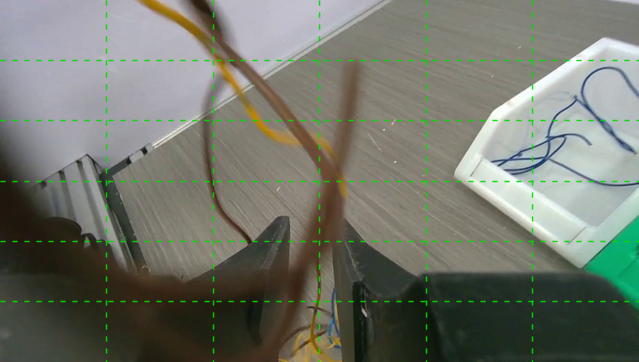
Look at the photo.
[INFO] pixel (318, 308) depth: 29 cm
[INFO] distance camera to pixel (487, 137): 28 cm
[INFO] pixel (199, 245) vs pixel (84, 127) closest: pixel (199, 245)
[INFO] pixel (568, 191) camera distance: 30 cm
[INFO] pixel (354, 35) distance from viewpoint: 57 cm
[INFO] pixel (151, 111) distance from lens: 56 cm
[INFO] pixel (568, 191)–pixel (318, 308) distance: 25 cm
